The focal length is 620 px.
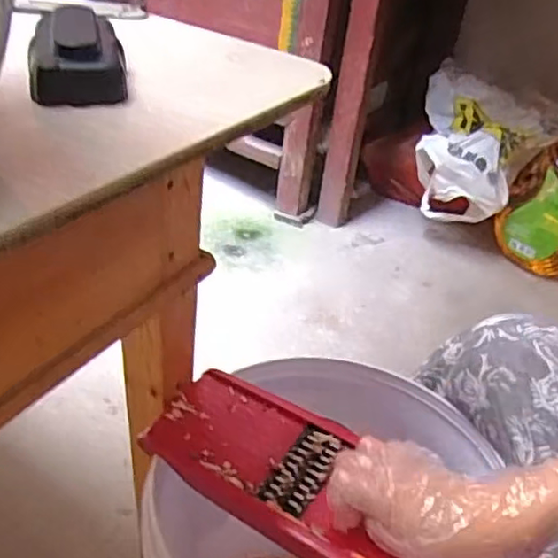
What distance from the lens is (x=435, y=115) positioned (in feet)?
4.725

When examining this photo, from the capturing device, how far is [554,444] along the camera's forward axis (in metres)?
0.488

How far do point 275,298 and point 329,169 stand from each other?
0.357m

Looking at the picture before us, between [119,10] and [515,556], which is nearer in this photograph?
[515,556]

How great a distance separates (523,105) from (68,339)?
4.252 ft

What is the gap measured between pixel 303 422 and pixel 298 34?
0.962m

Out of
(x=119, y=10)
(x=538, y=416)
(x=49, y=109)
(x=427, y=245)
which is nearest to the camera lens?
(x=49, y=109)

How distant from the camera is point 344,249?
1425 millimetres

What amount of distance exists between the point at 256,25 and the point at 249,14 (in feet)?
0.091

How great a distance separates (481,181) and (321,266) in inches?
14.53

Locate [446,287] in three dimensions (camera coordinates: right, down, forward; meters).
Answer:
(0.348, 0.021, 1.332)

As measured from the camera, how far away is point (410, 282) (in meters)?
1.341

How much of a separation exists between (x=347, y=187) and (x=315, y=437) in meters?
1.031

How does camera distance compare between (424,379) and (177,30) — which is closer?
(177,30)

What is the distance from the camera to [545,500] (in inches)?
15.11

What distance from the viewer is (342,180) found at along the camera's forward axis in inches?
56.84

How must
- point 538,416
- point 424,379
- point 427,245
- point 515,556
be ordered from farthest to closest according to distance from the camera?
point 427,245 > point 424,379 > point 538,416 > point 515,556

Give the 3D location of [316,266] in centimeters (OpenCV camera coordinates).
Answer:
(7.9, -2.6, 137.1)

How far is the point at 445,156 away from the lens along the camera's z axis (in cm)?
133.7

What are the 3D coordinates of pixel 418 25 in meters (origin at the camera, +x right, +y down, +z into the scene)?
(0.314, -0.578, 1.487)

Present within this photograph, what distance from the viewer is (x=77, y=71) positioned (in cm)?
31.7

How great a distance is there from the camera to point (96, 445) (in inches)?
35.86

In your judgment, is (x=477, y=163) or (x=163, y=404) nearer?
(x=163, y=404)
